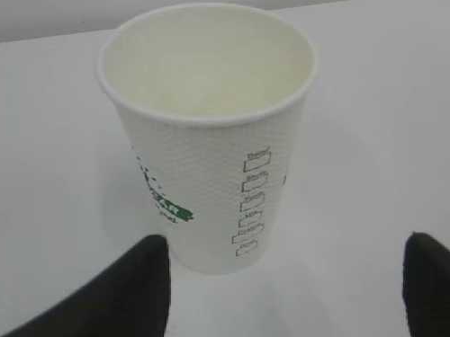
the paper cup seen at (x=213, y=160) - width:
7.4 centimeters
